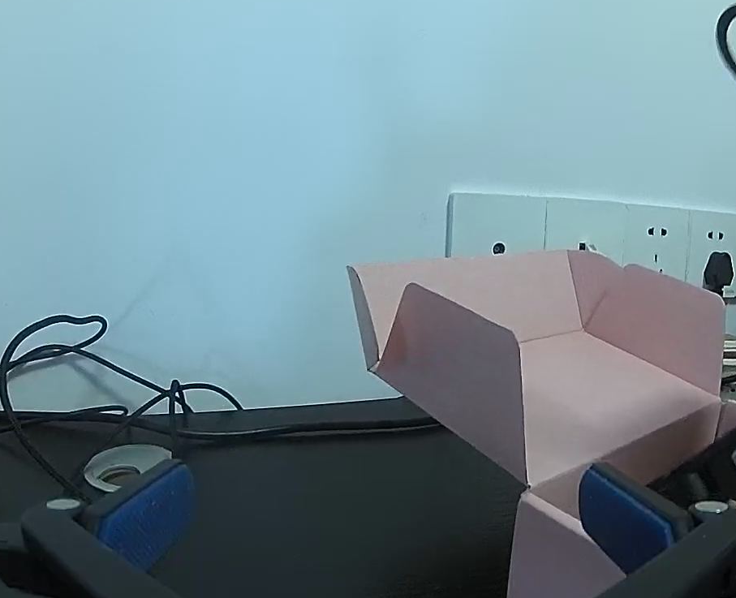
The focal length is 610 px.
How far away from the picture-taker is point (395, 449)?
38.5 centimetres

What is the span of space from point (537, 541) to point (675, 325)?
0.194 meters

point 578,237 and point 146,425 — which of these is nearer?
point 146,425

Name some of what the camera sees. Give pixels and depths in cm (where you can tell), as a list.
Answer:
- tape roll (126, 469)
- pink box (588, 363): 34.0 cm

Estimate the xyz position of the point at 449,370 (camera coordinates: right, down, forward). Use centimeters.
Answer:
(3.3, 2.9, 24.6)

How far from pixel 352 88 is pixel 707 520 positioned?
0.409 m

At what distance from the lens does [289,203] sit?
1.447ft

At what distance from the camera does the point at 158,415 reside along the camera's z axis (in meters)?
0.415

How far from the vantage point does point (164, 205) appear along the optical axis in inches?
16.42

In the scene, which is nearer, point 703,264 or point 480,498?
point 480,498

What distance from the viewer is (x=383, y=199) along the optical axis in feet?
1.505

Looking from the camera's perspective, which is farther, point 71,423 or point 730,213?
point 730,213

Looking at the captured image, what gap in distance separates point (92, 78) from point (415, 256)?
283 mm

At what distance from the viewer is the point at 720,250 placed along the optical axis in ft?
1.814

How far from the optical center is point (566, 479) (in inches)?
8.94

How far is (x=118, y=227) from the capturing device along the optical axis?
1.346 feet

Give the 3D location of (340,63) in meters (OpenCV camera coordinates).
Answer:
(-0.021, -0.177, 0.432)

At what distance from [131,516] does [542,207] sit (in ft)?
1.463
